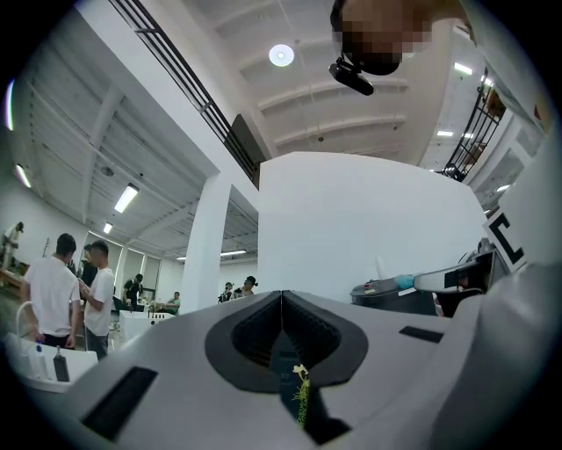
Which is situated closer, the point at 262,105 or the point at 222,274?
the point at 262,105

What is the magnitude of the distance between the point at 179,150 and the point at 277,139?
459.0 centimetres

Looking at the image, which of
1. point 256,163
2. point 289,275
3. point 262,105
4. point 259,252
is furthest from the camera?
point 262,105

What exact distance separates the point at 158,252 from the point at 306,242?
6.244 m

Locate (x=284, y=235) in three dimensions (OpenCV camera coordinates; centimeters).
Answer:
(6.0, 14.0, 192.6)

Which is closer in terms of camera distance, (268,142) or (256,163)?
(256,163)

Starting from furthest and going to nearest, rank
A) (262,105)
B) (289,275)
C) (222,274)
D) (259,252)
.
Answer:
1. (222,274)
2. (262,105)
3. (259,252)
4. (289,275)

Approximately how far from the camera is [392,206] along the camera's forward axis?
1.584 metres

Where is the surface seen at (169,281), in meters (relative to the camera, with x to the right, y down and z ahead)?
(-4.761, 2.378, 4.489)

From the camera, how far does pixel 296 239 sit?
184.7cm

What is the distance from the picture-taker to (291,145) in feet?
16.751

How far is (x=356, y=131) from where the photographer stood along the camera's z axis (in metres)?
4.386

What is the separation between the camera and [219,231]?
48.21 inches

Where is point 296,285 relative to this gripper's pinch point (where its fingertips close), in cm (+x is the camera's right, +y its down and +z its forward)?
(19.9, 69.0, 148.1)

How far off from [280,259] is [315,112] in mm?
5297

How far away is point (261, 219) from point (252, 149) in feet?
11.921

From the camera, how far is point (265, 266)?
1.818 meters

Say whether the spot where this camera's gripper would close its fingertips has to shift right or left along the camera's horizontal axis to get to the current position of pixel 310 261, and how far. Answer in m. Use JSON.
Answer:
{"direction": "right", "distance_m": 0.386}

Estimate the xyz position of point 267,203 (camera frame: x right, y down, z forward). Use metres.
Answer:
(-0.219, -0.401, 2.289)

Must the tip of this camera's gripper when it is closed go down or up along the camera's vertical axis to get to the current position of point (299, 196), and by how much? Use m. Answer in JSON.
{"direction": "up", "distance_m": 0.546}

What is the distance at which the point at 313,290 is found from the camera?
1.502 m

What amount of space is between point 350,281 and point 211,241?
62.36 inches

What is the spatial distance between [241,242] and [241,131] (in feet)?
11.701

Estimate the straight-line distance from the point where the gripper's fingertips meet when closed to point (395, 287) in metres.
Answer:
0.895

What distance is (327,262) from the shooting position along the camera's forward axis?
1597 mm

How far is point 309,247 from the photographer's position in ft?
5.716
